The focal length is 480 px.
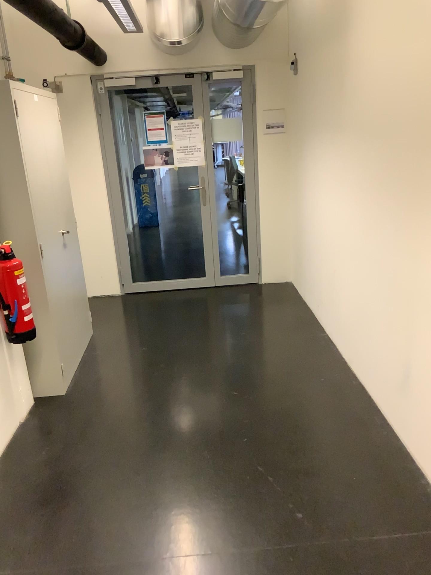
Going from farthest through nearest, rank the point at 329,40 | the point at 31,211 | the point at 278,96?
the point at 278,96 > the point at 329,40 > the point at 31,211

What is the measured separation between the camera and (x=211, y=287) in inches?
197

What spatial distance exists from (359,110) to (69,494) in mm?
2469

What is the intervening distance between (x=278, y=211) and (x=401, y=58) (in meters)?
2.77

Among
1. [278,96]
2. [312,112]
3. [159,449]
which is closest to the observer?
[159,449]

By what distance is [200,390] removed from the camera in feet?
10.00

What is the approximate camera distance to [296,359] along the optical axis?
11.0ft

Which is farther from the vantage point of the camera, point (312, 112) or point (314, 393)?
point (312, 112)

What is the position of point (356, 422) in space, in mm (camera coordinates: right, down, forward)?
(773, 765, 2590)

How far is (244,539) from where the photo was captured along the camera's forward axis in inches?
75.6

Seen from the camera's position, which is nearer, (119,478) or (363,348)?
(119,478)

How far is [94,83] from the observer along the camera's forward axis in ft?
14.4

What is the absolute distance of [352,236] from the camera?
2.94m

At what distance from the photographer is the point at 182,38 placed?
137 inches

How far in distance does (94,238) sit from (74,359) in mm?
1713

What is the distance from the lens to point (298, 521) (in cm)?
199

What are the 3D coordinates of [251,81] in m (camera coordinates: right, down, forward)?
(0.34, -1.86, 4.43)

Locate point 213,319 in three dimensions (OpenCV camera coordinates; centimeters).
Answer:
(-1, 33, 418)

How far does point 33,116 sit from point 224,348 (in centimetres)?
204

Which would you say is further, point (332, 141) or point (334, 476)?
point (332, 141)

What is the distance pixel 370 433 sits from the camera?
2486 millimetres

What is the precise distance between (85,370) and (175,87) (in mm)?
2760

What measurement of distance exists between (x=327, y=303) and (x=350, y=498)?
1.72 meters
